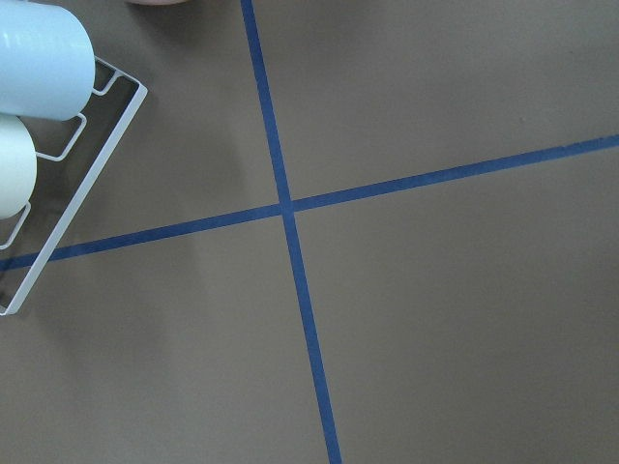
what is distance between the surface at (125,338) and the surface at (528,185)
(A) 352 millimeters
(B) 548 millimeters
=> (A)
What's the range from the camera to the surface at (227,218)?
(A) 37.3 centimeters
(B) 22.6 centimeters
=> (A)
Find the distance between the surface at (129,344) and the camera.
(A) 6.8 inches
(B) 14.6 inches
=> (B)
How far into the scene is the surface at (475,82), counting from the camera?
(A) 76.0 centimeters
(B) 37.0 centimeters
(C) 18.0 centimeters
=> (B)
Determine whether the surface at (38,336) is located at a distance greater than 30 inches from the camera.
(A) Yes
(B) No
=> (B)
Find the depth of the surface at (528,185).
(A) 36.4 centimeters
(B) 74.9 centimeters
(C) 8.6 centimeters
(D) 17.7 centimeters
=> (A)
